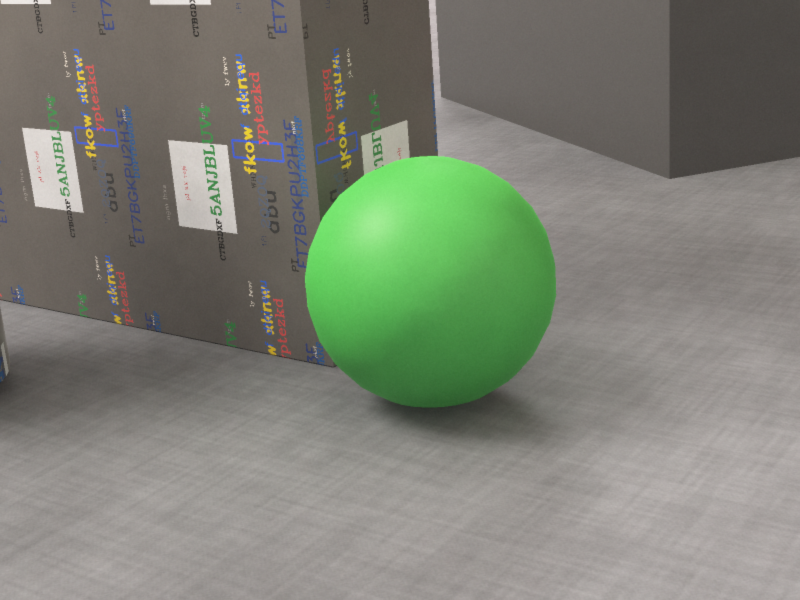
Say the depth of the ball at pixel (430, 282). (Unit: centimetres) Leave out the unit.

31

Estimate the real-world distance between the ball at pixel (430, 282) and point (304, 581). (Unit: centimetres) Leave out the unit.

8

How far are point (308, 322) and point (17, 176) from each other? (Unit: centimetres) Leave out the unit.

13

Does point (456, 143) or point (411, 190) sit farther from the camera?

point (456, 143)

Is point (4, 418) further away from the camera than point (304, 581)?

yes

Find the distance between point (308, 322) and the camera. (Unit: centimetres) Leave out the unit.

38

